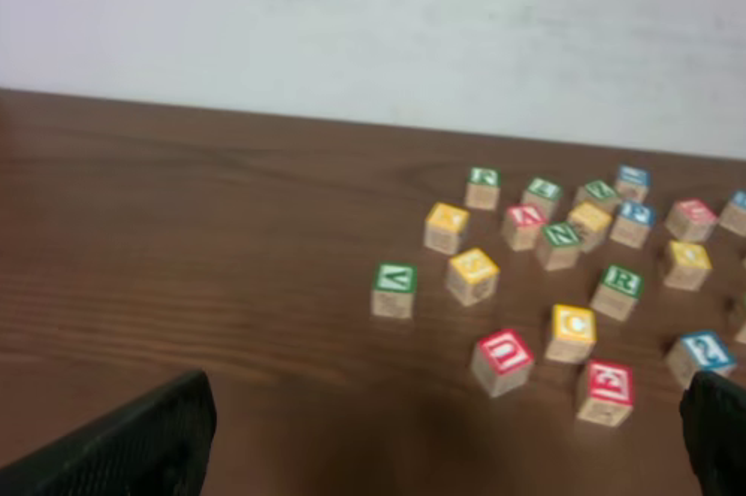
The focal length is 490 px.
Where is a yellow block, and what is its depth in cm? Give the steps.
Position in the image: (446, 217)
Endpoints: (430, 212), (466, 223)
Apparent size = sqrt((466 - 430)**2 + (223 - 212)**2) = 38 px
True size ~ 3.4 cm
Depth = focal length * true size / apparent size = 490 * 3.4 / 38 = 43.8 cm
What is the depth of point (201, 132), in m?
0.549
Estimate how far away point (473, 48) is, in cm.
53.5
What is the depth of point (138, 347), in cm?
34.4
